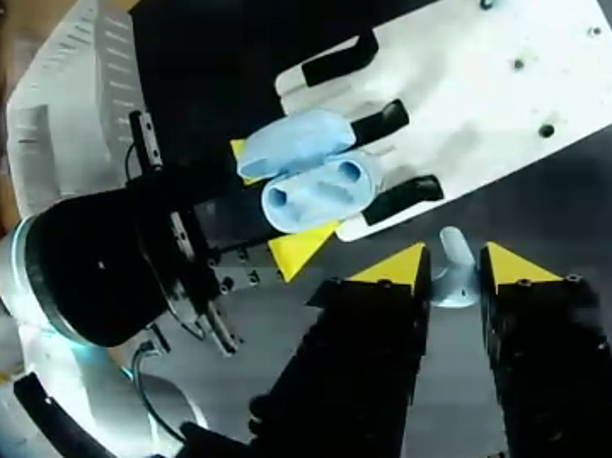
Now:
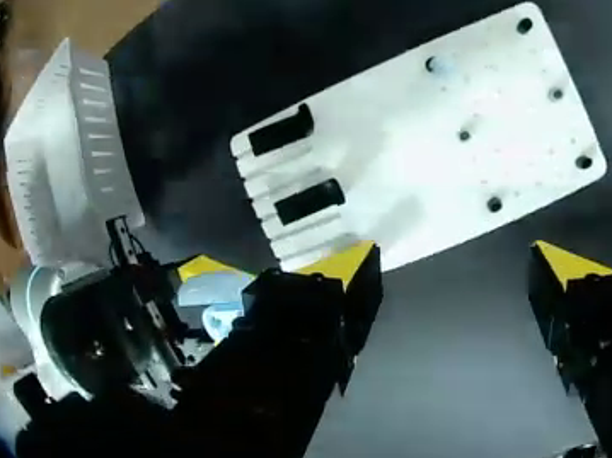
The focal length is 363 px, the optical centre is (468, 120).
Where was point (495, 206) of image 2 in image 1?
[547, 133]
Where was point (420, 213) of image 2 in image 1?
[479, 138]
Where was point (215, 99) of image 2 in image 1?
[260, 39]
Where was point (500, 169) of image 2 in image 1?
[550, 97]
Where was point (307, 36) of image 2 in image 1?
out of view
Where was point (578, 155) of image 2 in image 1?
out of view
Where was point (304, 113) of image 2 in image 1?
[365, 42]
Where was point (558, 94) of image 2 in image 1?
[596, 31]
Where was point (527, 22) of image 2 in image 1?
out of view
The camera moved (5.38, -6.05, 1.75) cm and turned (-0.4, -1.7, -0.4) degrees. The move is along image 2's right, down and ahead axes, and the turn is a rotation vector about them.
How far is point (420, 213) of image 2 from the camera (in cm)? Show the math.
In image 1: (479, 138)
Lens distortion: small
With the camera's turn undone = (479, 138) rotated by (0.4, 1.7, 0.4) degrees = (490, 136)
Disparity in y = 136 − 213 = -77 px
Pixels from centre = 136 − 120 = 16 px
Depth = (focal length × move down − pixels from centre × move ahead) ÷ disparity = (363 × (-6.05) − 16 × 1.75) ÷ (-77) = (-2196.15 − 28) ÷ (-77) = -2224.15 ÷ (-77) = 28.9 cm
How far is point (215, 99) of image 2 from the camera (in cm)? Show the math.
In image 1: (260, 39)
Lens distortion: too large to triangulate
Estimated depth ≈ 28.5 cm
